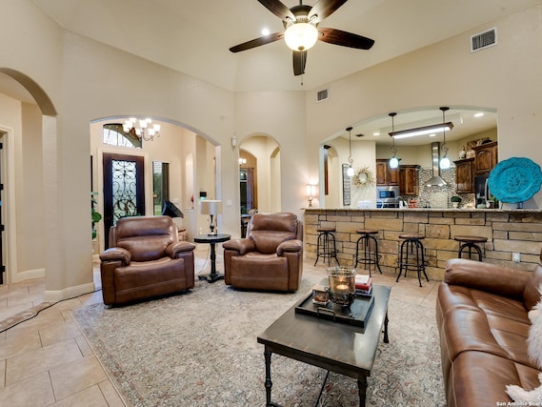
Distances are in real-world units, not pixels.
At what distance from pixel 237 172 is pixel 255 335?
3.81 m

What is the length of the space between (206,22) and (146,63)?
1169 millimetres

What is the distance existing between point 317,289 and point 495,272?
1427mm

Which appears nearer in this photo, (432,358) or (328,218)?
(432,358)

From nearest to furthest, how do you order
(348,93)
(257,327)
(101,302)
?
(257,327) → (101,302) → (348,93)

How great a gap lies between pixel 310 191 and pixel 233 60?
117 inches

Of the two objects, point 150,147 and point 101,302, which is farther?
point 150,147

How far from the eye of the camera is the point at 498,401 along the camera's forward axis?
0.93 m

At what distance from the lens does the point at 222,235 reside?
4.23m

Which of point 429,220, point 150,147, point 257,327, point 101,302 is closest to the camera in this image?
point 257,327

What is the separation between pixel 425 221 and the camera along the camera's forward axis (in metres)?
4.12

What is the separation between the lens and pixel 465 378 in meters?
1.06

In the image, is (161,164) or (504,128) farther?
(161,164)

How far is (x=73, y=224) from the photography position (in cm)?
358

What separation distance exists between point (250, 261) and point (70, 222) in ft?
7.96

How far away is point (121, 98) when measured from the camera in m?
4.03

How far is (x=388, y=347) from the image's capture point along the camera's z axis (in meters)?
2.16

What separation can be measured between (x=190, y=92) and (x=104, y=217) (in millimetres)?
3388

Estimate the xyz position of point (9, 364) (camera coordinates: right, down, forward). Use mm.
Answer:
(-2006, 1233, 2058)

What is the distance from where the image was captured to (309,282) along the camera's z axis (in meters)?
3.92

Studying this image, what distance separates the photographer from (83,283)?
3.64 m

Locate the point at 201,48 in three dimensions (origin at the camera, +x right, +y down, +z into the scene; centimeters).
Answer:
(-121, -271, 465)

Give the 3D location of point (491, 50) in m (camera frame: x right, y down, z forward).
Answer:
(3.06, -2.11, 3.66)
